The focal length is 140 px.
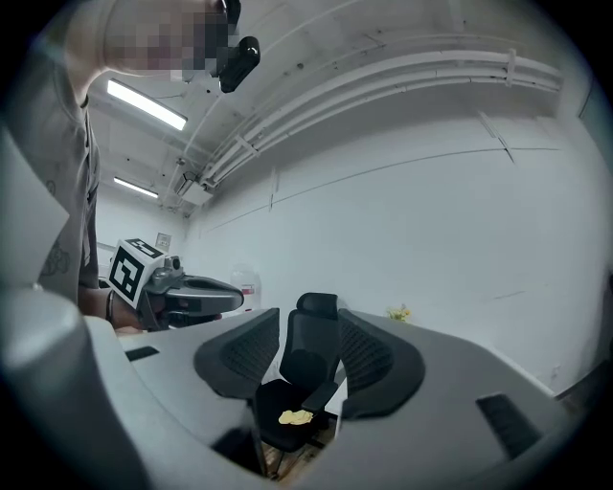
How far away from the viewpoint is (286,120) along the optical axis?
4.009 feet

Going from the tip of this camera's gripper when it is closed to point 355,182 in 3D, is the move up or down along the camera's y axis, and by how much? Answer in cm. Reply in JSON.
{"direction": "up", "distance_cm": 55.0}

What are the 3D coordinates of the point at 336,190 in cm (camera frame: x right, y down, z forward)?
(24.8, -44.4, 122.5)

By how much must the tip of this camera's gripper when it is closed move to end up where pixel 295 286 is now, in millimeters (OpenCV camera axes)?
(-107, 345, 1130)

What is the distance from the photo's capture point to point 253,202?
191.4 centimetres

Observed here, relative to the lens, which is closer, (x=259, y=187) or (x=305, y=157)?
(x=305, y=157)

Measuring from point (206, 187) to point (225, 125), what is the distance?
1.252m

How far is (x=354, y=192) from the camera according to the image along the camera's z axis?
1.125 m

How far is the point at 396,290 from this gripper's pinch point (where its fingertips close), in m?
0.951

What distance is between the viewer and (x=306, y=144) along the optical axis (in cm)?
160.5

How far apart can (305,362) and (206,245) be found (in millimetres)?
2804

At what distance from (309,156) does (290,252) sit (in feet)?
3.611

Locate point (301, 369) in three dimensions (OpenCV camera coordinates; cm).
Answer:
(-4.9, 88.1, 80.1)

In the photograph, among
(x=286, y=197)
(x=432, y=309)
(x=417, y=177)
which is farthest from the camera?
(x=286, y=197)

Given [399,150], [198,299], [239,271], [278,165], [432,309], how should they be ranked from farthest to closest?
[278,165], [239,271], [399,150], [432,309], [198,299]

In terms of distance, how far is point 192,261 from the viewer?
2.932m

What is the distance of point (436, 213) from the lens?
30.38 inches

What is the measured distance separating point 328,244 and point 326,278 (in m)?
0.275

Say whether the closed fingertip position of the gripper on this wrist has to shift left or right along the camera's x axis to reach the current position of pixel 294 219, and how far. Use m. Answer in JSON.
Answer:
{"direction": "left", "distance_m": 0.130}

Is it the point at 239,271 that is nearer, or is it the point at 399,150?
the point at 399,150

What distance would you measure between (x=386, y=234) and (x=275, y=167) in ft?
5.446

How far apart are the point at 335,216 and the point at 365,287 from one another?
59.9 cm

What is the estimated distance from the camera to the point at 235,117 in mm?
1668

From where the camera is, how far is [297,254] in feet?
4.283

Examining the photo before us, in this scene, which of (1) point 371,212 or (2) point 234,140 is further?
(2) point 234,140

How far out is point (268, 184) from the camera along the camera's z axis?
5.968 feet

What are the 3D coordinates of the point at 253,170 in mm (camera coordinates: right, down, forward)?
(-910, -1167, 2178)
